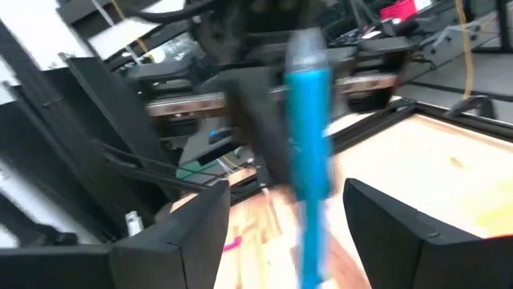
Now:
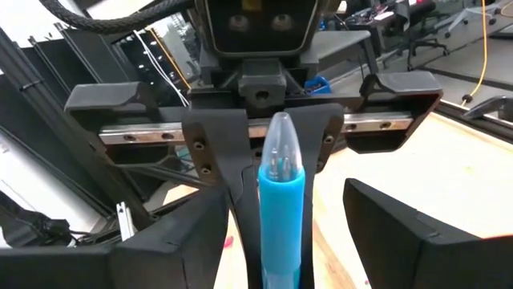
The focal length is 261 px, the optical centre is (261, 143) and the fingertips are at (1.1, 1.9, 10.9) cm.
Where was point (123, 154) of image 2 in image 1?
[167, 130]
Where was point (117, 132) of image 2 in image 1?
[164, 103]
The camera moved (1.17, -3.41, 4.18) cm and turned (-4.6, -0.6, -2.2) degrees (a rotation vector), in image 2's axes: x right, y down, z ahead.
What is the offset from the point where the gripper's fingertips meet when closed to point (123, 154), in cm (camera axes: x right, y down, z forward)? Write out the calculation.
Match in image 1: (167, 130)
Lens distortion: small
Corrected for the turn = (167, 130) rotated by (4.6, 0.6, 2.2) degrees = (170, 105)
Disparity in y = 105 − 154 = -49 px
Pixels from centre = 105 − 143 = -38 px
Depth = (focal length × move down − pixels from centre × move ahead) / disparity = (261 × (-3.41) − (-38) × 4.18) / (-49) = (-890.01 − (-158.84)) / (-49) = -731.17 / (-49) = 14.9 cm
Right of the camera = (x − centre x) × depth / focal length = (123 − 261) × 14.9 / 261 = -7.9 cm
Down from the camera = (y − centre y) × depth / focal length = (154 − 143) × 14.9 / 261 = 0.6 cm
From the fingertips = (right, down, depth) − fingertips = (-7.9, 0.6, 14.9) − (1.1, 1.9, 10.9) = (-9.0, -1.3, 4.0) cm
If I closed now, would that point be between the fingertips? no
